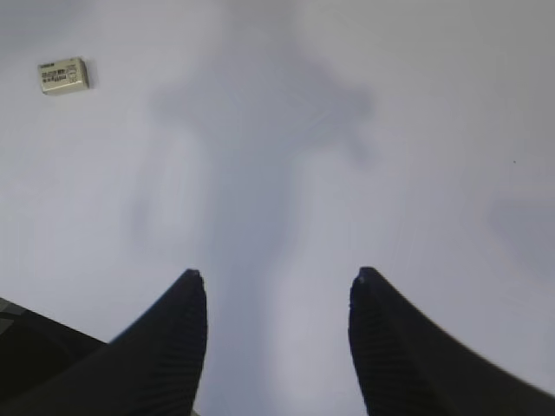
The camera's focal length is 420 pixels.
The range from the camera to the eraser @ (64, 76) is 0.327 meters.
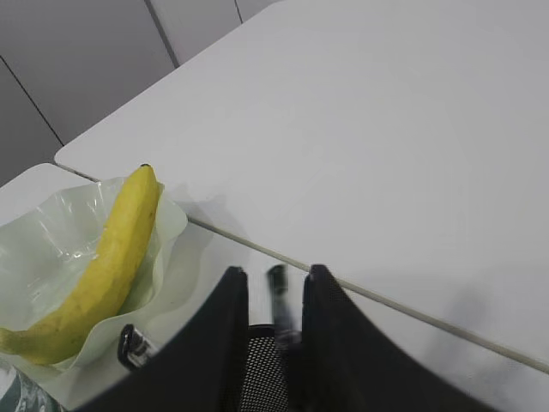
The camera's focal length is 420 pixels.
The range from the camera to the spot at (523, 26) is 0.576 meters.
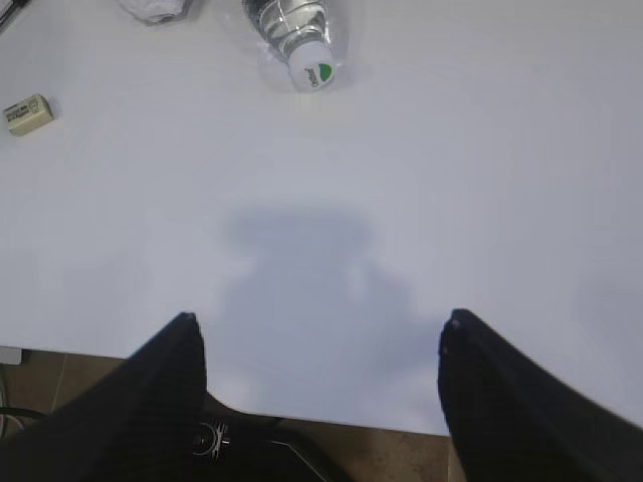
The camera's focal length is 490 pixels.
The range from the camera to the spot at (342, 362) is 0.312 meters.
